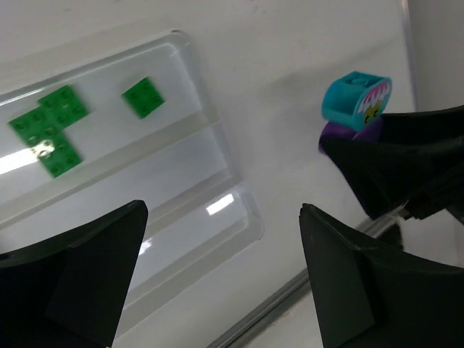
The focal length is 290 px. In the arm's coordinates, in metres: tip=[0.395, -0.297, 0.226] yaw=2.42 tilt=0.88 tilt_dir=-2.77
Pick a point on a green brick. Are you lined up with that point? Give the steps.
Green brick: at (142, 97)
Going straight down, the gripper lands at: (141, 170)
Gap right in the picture ~ -0.001 m
Gap up in the picture ~ 0.079 m
Picture right, in the arm's axes = (cos(yaw), sin(yaw)) = (cos(2.42), sin(2.42)) = (-0.751, 0.661)
Picture up, in the arm's axes = (-sin(yaw), cos(yaw)) = (-0.661, -0.751)
Move = gap right * picture right + gap up * picture up = -0.001 * (-0.751, 0.661) + 0.079 * (-0.661, -0.751) = (-0.051, -0.060) m
Target = tip + move = (0.395, -0.297) + (-0.051, -0.060) = (0.344, -0.357) m
Length of the move = sqrt((-0.051)**2 + (-0.060)**2) = 0.079 m
Lined up (within 0.02 m)? 0.079 >= 0.02, so no
